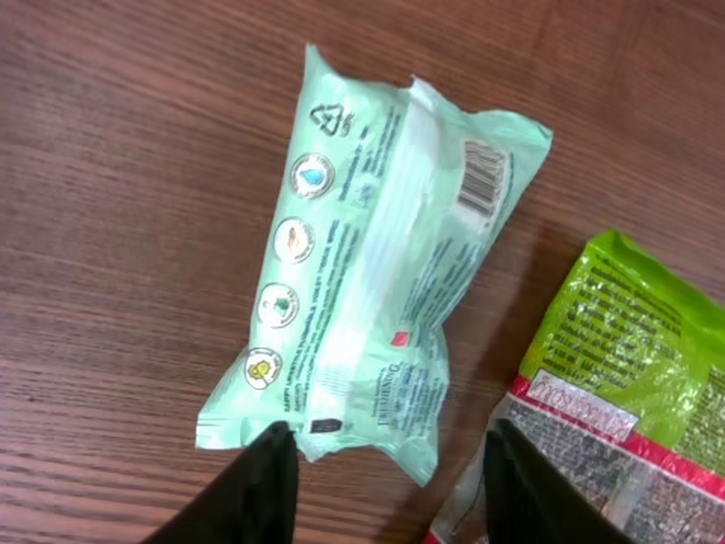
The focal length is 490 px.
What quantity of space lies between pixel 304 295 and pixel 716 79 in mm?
195

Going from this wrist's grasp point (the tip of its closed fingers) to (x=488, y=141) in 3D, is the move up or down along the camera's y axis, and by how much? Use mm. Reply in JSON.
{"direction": "up", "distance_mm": 74}

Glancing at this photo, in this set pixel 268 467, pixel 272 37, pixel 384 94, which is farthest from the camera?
pixel 272 37

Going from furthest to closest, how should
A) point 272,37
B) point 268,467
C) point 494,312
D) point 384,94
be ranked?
point 494,312
point 272,37
point 384,94
point 268,467

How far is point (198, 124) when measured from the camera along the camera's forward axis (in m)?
0.162

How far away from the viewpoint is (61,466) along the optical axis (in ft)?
0.559

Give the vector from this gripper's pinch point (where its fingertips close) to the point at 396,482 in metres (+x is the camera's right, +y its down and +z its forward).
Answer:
(0.009, 0.050, 0.100)

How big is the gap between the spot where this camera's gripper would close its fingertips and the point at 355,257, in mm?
56

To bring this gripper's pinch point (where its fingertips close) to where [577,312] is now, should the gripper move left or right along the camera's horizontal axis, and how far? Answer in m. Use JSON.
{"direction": "right", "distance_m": 0.076}

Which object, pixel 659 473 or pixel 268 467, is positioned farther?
pixel 659 473

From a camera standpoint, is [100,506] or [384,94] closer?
[384,94]

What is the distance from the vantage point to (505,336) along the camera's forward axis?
0.637 feet

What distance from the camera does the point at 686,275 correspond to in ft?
0.678

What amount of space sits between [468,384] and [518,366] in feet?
0.074

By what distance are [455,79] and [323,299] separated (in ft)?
0.317

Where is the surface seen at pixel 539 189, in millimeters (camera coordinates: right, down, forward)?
(69, -32, 187)

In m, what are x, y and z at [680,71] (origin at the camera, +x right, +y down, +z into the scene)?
(0.130, -0.082, 0.191)

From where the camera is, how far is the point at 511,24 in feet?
0.576

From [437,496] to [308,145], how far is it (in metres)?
0.149

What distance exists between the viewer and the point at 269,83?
0.537ft

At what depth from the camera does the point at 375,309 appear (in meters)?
0.140

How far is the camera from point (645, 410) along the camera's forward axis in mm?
188

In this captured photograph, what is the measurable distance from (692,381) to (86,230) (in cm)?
23.1

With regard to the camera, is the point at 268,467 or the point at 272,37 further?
the point at 272,37

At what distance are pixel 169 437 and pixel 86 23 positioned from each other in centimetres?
13.6

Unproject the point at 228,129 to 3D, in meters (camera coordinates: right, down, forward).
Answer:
(-0.043, -0.047, 0.164)

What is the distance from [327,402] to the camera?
144mm
